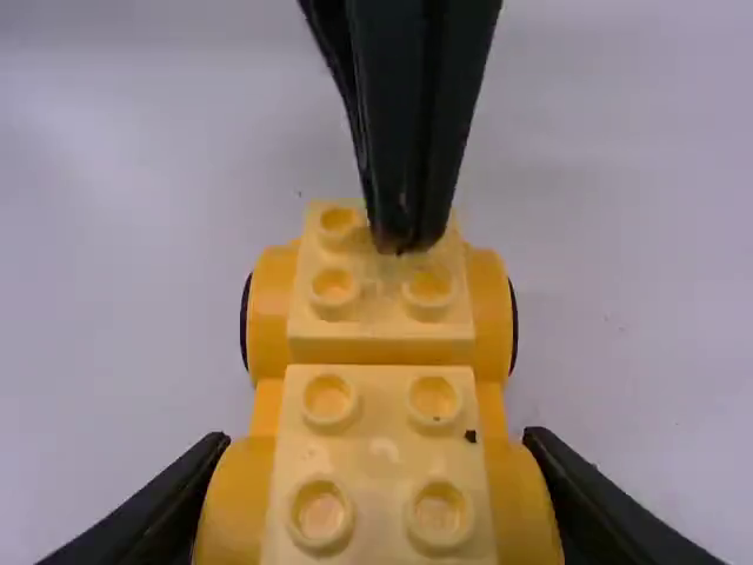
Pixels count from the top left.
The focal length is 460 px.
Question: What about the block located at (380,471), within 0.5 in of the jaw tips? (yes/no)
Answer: No.

